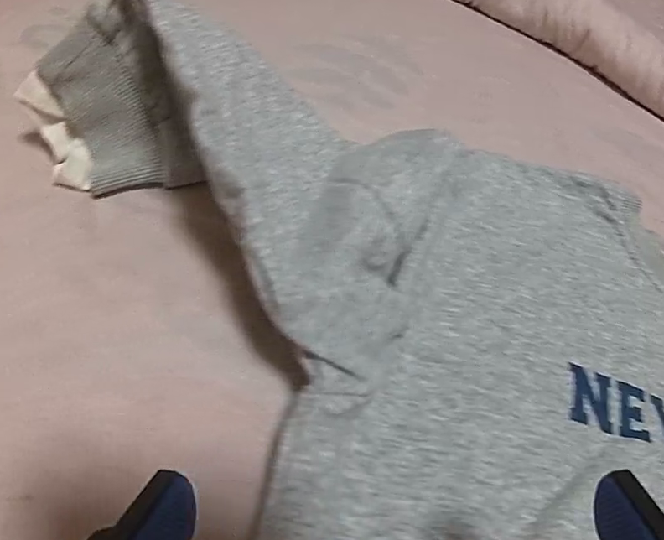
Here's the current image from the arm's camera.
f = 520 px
Estimate depth: point <599, 438>. Answer: The camera is separated from point <599, 438> by 0.192 m.
Estimate how far point <599, 438> lies from point <641, 150> in the physical scene. Answer: Measured in 3D, the distance from point <641, 150> to point <599, 438> is 0.346 m.
please estimate depth for point <380, 103> Answer: Seen from the camera, point <380, 103> lies at a depth of 0.331 m.
Depth estimate for point <365, 266>, please. Answer: Along the camera's viewing axis, point <365, 266> is 0.190 m out.
Camera-to-point <219, 475> range? Answer: The scene depth at point <219, 475> is 0.154 m.
Would point <237, 444> be farther from the viewpoint than point <339, 104>? Answer: No.
Kindly provide the distance between point <365, 266> and point <380, 103>. Answer: Taking depth into account, point <365, 266> and point <380, 103> are 0.180 m apart.
